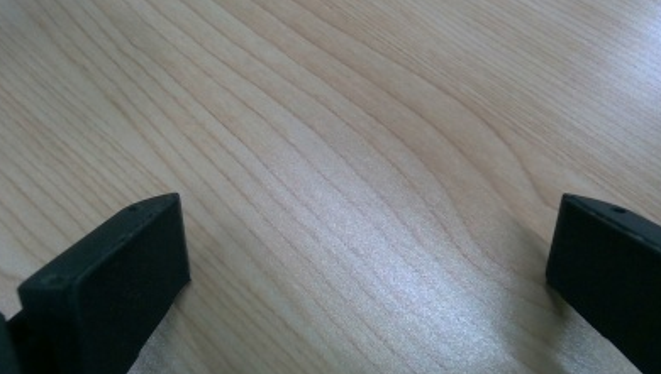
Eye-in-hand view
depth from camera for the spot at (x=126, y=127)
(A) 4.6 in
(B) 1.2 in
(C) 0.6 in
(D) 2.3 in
(A)
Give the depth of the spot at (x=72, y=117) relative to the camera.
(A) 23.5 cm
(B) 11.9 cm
(B)
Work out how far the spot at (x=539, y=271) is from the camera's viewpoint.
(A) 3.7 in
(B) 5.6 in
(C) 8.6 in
(A)
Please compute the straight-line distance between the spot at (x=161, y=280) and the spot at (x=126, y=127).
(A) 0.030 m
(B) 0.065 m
(B)
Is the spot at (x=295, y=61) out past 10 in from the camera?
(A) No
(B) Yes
(A)
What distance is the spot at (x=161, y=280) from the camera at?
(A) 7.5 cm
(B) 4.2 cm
(A)
